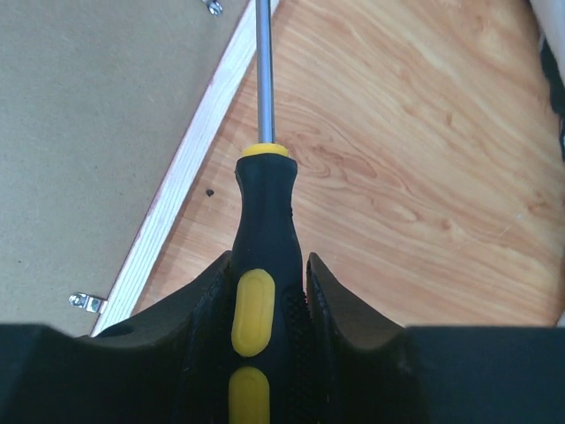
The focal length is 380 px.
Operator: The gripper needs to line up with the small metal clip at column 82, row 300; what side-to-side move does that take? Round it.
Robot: left 11 centimeters
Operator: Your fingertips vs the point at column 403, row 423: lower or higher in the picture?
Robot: higher
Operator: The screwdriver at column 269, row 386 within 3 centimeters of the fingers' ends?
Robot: no
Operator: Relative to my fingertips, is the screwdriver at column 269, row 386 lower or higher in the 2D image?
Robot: lower
